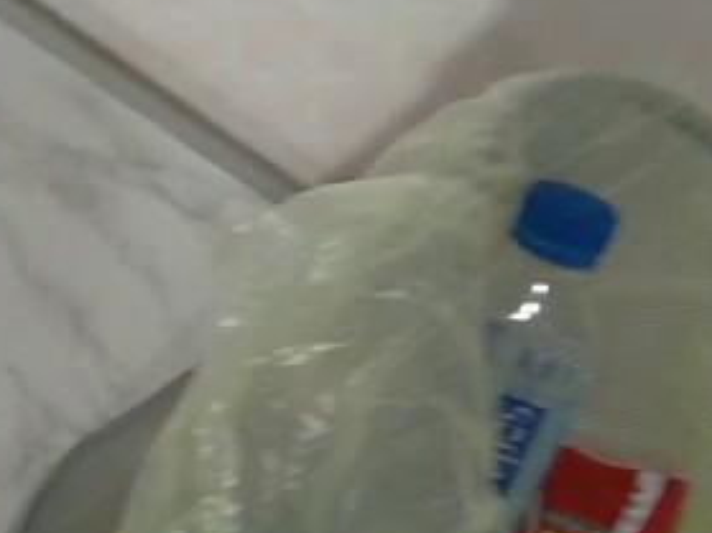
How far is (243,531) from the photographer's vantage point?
0.705 feet

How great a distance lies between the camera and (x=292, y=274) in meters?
0.214

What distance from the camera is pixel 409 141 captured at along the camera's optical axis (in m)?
0.257

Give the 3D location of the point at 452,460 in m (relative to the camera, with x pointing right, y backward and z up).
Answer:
(0.018, -0.193, -0.037)

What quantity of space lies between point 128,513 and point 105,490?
5.7 cm

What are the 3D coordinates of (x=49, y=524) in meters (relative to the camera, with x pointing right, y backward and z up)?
(-0.121, -0.379, -0.102)

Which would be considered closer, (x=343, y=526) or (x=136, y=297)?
(x=343, y=526)

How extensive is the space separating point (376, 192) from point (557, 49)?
35.1cm

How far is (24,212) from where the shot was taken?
0.486 m

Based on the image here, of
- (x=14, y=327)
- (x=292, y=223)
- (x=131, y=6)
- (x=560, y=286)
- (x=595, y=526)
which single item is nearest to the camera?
(x=292, y=223)

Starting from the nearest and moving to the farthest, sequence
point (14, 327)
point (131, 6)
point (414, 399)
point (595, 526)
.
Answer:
point (414, 399) < point (595, 526) < point (14, 327) < point (131, 6)

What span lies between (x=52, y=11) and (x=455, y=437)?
1.448ft

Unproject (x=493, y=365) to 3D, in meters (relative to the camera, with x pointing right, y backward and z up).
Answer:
(0.046, -0.345, -0.034)

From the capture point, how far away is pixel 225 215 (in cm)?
58.0

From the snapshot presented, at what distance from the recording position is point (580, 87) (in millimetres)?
296

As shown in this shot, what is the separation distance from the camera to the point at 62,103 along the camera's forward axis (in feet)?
1.742

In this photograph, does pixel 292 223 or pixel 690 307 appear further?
pixel 690 307

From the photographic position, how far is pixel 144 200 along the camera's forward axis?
54.2 cm

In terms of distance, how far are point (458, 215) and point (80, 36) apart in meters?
0.401

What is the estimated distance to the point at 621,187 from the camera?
0.357 m

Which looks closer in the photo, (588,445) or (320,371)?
(320,371)

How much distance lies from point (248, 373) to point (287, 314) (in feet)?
0.050

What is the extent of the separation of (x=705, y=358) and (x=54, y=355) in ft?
0.940
